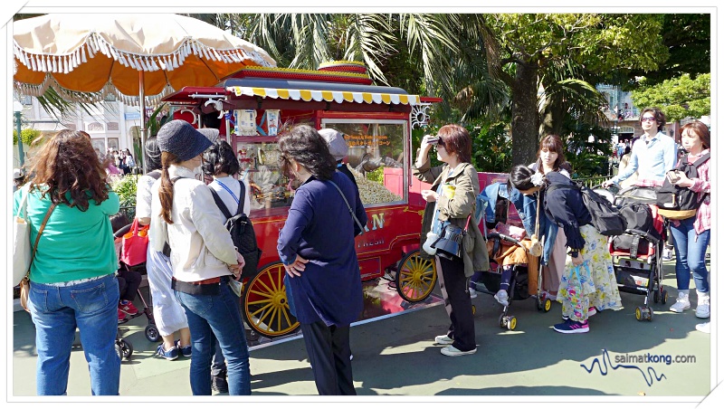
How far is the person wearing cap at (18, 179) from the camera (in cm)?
448.4
